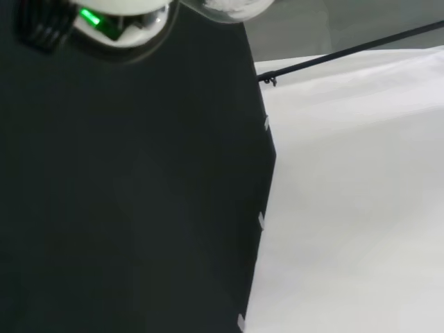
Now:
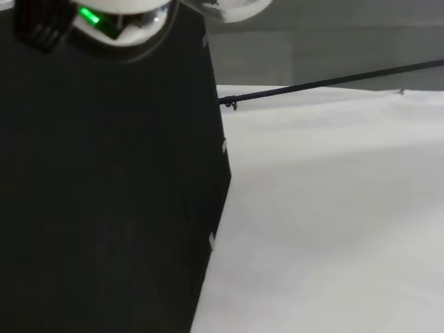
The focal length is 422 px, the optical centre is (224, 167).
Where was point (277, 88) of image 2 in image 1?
[315, 58]
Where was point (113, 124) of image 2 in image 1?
[152, 112]
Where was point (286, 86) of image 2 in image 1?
[325, 54]
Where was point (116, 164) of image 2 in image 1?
[159, 152]
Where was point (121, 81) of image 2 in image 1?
[156, 68]
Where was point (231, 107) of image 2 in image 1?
[270, 83]
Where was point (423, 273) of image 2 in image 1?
out of view
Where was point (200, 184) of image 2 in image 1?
[245, 164]
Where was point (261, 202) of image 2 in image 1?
[309, 177]
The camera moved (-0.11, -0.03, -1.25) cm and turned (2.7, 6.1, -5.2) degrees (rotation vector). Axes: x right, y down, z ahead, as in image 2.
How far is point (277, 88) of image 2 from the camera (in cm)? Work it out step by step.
Same point in image 1: (315, 58)
Lens distortion: small
With the camera's turn undone = (315, 58) rotated by (-2.7, -6.1, 5.2) degrees = (277, 87)
Disparity in y = 87 - 88 = -1 px, too small to triangulate
Estimated depth ≈ 139.4 cm
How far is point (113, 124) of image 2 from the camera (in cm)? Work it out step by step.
Same point in image 1: (152, 112)
Lens distortion: small
With the camera's turn undone = (152, 112) rotated by (-2.7, -6.1, 5.2) degrees = (110, 123)
Disparity in x = 110 - 113 = -3 px, too small to triangulate
Estimated depth ≈ 54.2 cm
